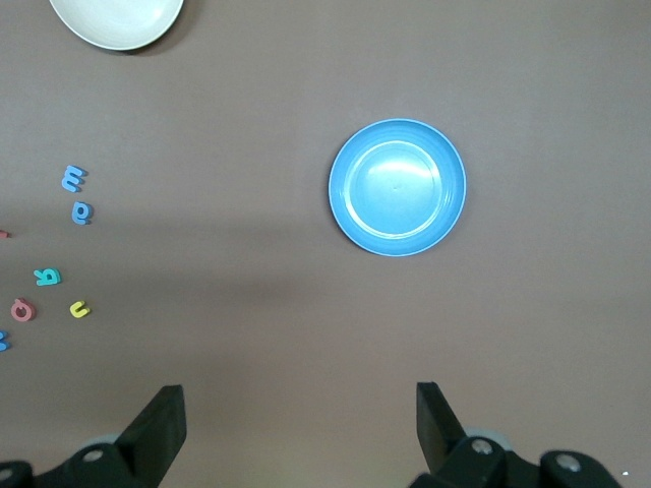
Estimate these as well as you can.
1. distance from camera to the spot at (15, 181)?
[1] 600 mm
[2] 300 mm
[1] 600 mm
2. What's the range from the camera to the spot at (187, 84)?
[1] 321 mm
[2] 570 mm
[2] 570 mm
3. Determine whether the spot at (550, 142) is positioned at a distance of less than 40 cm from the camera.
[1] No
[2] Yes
[1] No
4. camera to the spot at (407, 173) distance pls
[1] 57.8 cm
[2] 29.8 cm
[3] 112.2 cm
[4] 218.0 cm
[1] 57.8 cm
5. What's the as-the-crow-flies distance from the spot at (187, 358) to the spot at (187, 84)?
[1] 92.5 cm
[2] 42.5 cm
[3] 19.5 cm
[2] 42.5 cm
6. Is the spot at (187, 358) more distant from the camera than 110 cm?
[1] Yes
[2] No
[2] No
